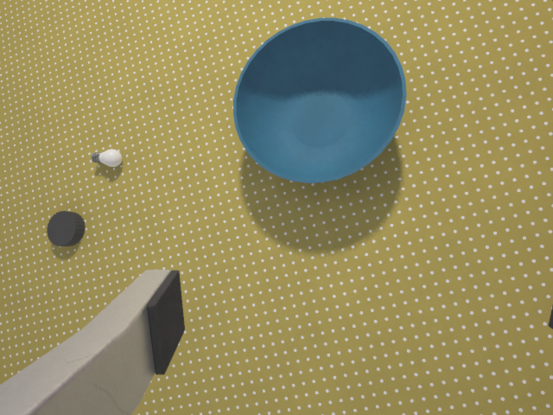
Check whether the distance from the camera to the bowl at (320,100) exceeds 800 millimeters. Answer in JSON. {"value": false}
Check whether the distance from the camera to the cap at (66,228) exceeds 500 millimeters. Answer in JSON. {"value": false}
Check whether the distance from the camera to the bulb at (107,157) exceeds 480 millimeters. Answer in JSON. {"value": false}
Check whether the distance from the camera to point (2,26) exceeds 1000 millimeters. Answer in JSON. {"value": false}
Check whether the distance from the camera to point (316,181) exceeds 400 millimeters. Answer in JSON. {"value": false}
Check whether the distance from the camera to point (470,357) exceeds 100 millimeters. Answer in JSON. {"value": true}
